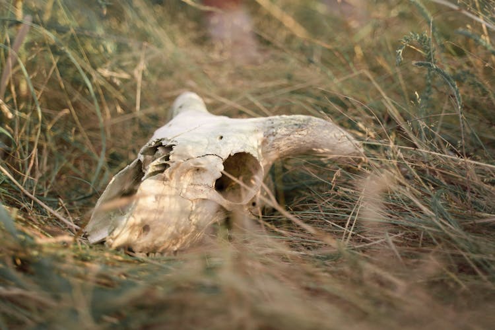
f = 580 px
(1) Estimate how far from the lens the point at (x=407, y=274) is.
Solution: 39.9 cm
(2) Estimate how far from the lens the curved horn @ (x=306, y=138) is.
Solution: 54.2 cm
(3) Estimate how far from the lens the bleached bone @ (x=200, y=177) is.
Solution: 48.8 cm
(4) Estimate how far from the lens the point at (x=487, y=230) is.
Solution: 43.8 cm
